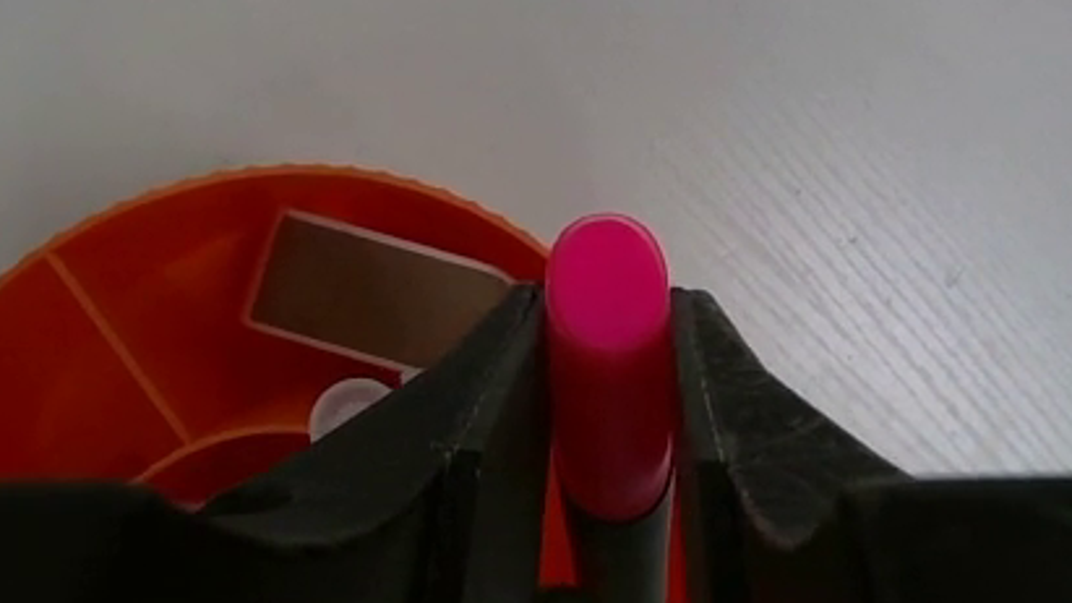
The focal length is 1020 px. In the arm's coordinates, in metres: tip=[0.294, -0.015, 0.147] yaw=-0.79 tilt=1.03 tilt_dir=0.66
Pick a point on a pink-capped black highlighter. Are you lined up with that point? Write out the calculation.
Pink-capped black highlighter: pixel (611, 366)
Where the gripper would land if it went straight down: (611, 306)
Offset right in the image ≈ -0.004 m
Offset up in the image ≈ -0.009 m
Image right, in the arm's axes = (cos(yaw), sin(yaw)) = (cos(-0.79), sin(-0.79)) = (0.704, -0.710)
Image up, in the arm's axes = (-sin(yaw), cos(yaw)) = (0.710, 0.704)
Move = offset right × image right + offset up × image up = -0.004 × (0.704, -0.710) + (-0.009) × (0.710, 0.704) = (-0.009, -0.003) m
Goal = tip + move = (0.294, -0.015) + (-0.009, -0.003) = (0.285, -0.018) m
Distance to move = √((-0.009)² + (-0.003)²) = 0.009 m
Lined up (within 0.02 m)? 0.009 < 0.02, so yes
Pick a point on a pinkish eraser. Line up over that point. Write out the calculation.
Pinkish eraser: pixel (371, 288)
Where the gripper would land if it went straight down: (611, 306)
Offset right in the image ≈ -0.040 m
Offset up in the image ≈ 0.005 m
Image right, in the arm's axes = (cos(yaw), sin(yaw)) = (cos(-0.79), sin(-0.79)) = (0.704, -0.710)
Image up, in the arm's axes = (-sin(yaw), cos(yaw)) = (0.710, 0.704)
Move = offset right × image right + offset up × image up = -0.040 × (0.704, -0.710) + 0.005 × (0.710, 0.704) = (-0.025, 0.032) m
Goal = tip + move = (0.294, -0.015) + (-0.025, 0.032) = (0.269, 0.017) m
Distance to move = √((-0.025)² + 0.032²) = 0.041 m
Already lined up (within 0.02 m)? 0.041 ≥ 0.02, so no
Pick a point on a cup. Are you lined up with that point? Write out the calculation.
Cup: pixel (100, 340)
Where the gripper would land if it went straight down: (611, 306)
Offset right in the image ≈ -0.092 m
Offset up in the image ≈ -0.005 m
Image right, in the arm's axes = (cos(yaw), sin(yaw)) = (cos(-0.79), sin(-0.79)) = (0.704, -0.710)
Image up, in the arm's axes = (-sin(yaw), cos(yaw)) = (0.710, 0.704)
Move = offset right × image right + offset up × image up = -0.092 × (0.704, -0.710) + (-0.005) × (0.710, 0.704) = (-0.068, 0.062) m
Goal = tip + move = (0.294, -0.015) + (-0.068, 0.062) = (0.226, 0.047) m
Distance to move = √((-0.068)² + 0.062²) = 0.092 m
Lined up (within 0.02 m)? 0.092 ≥ 0.02, so no
